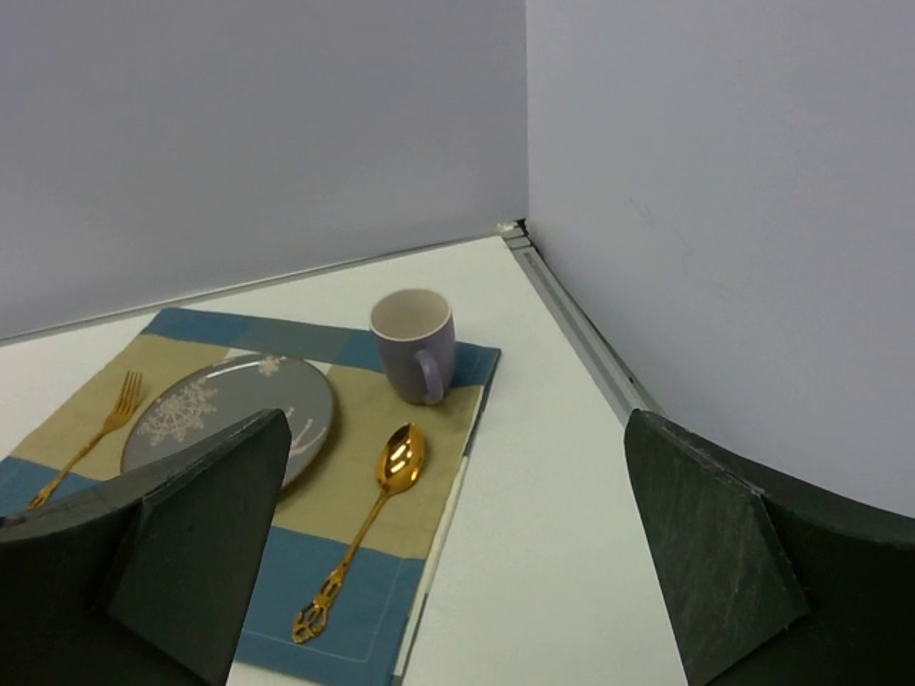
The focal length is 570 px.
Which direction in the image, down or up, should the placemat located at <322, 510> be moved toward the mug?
Up.
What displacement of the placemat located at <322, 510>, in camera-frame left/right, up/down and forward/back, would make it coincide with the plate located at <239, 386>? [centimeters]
Left 12.0 cm, up 10.0 cm, forward 12.2 cm.
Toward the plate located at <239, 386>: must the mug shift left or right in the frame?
Left.
